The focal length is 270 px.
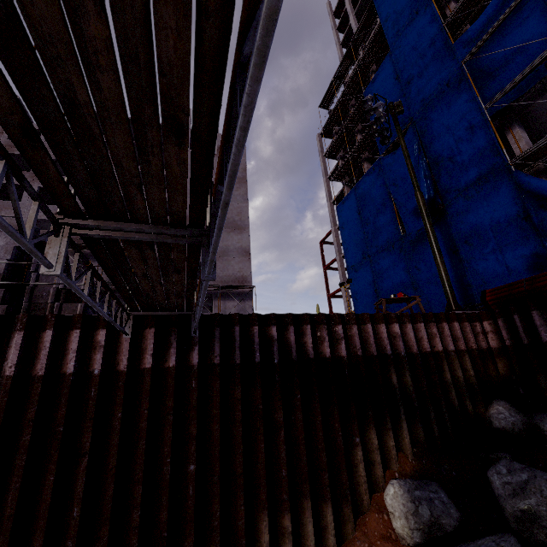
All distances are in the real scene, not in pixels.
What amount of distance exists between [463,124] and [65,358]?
22.6 m

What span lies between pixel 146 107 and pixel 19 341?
250 inches

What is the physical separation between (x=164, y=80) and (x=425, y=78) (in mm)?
25427

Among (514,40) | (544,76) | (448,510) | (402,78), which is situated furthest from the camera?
(402,78)

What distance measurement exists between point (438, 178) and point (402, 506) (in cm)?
1905

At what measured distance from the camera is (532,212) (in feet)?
44.0

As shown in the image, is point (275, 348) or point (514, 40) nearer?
point (275, 348)

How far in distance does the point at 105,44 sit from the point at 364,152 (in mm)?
32015

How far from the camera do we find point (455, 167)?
17.4 meters

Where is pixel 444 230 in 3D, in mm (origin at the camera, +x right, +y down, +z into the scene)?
(11229, -2828, 17922)

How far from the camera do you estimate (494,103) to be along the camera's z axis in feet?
51.2

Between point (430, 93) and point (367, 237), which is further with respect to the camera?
point (367, 237)

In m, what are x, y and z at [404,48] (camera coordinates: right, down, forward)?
(10.56, -18.13, 22.02)

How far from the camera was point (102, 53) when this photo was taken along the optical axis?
142 cm

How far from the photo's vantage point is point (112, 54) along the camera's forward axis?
142cm

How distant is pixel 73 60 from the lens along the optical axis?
143cm

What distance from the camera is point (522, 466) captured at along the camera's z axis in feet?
18.1

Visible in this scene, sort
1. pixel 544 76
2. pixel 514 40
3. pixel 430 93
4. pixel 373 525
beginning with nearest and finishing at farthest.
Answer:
pixel 373 525, pixel 544 76, pixel 514 40, pixel 430 93

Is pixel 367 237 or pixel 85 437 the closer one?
pixel 85 437

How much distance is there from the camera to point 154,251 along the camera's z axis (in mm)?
3582

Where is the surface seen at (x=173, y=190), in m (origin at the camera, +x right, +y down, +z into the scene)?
(-0.88, -0.74, 2.42)

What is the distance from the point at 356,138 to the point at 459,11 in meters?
13.1

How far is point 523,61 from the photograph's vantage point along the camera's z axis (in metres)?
14.4
